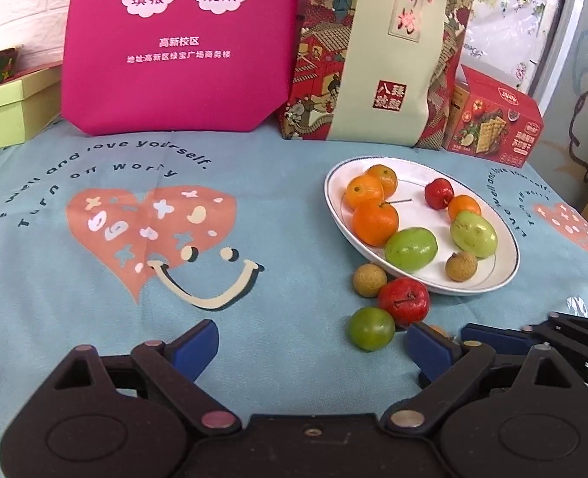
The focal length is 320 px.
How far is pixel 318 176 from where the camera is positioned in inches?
13.47

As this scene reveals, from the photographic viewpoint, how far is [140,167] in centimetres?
29.3

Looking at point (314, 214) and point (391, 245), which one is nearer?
point (391, 245)

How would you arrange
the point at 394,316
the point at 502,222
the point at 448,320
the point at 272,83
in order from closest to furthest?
the point at 394,316 < the point at 448,320 < the point at 502,222 < the point at 272,83

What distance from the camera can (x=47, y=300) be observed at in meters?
0.164

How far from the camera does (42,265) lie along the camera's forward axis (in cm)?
18.3

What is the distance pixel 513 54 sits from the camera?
50.8 cm

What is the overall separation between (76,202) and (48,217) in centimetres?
3.0

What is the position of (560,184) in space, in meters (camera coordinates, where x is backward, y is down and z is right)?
(-0.817, -0.201, 0.916)

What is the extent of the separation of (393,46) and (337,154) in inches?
6.29

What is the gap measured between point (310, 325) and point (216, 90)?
0.989 feet

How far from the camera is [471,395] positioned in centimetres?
6.4

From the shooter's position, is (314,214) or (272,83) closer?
(314,214)

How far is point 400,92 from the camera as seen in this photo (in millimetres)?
373

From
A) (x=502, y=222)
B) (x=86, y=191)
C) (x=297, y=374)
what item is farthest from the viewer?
(x=502, y=222)

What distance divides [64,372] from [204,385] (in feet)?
0.302

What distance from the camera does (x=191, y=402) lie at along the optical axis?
6.3 cm

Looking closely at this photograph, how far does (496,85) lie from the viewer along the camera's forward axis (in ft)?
1.421

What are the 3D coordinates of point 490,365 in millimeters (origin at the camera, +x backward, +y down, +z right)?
(-73, 35, 55)

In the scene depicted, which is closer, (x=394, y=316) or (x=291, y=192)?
(x=394, y=316)

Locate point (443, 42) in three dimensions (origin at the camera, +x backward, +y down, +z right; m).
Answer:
(-0.346, -0.274, 0.201)

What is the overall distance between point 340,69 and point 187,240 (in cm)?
27.2

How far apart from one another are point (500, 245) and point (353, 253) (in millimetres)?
162
